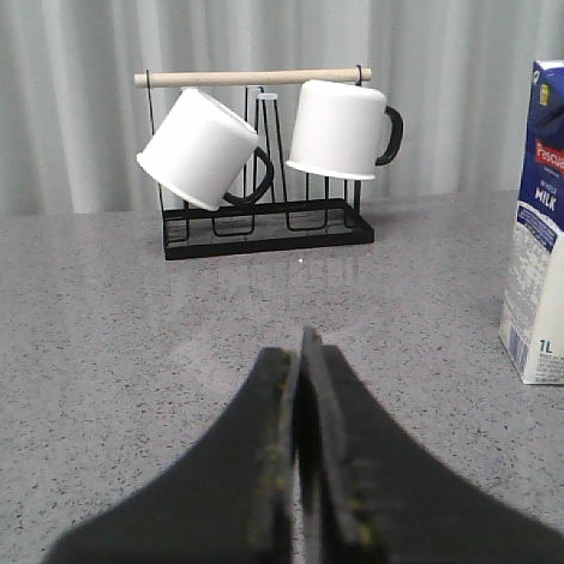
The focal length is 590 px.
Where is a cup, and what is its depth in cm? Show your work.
Location: (340, 117)
Opposite edges: (339, 177), (356, 86)
Apparent size = √((356 − 339)² + (177 − 86)²) = 93 px
True size ≈ 8.6 cm
Depth = focal length × true size / apparent size = 590 × 8.6 / 93 = 54.6 cm
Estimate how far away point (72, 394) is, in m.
0.39
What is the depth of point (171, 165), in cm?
54.2
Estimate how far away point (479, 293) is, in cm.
53.6
